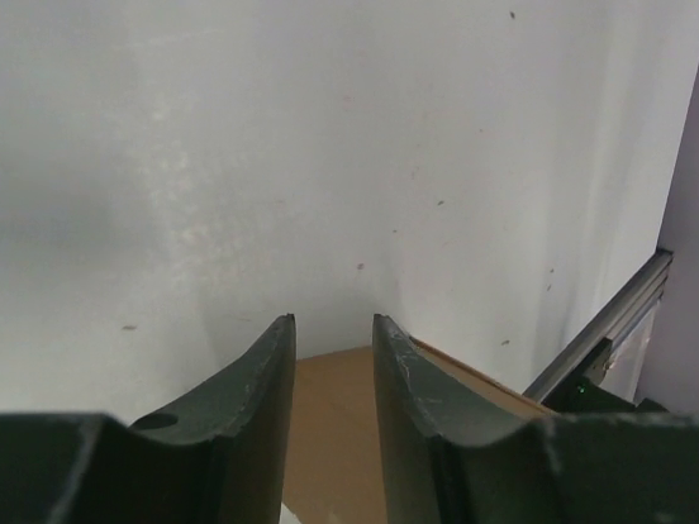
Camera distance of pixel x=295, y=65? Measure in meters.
about 0.193 meters
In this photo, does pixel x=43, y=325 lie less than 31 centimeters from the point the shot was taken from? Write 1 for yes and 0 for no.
1
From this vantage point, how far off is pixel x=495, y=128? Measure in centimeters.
about 30.6 centimeters
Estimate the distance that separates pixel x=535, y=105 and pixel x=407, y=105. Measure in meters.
about 0.131 meters
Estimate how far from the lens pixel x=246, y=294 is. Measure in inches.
about 8.4 inches
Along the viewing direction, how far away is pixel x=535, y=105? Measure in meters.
about 0.330 meters
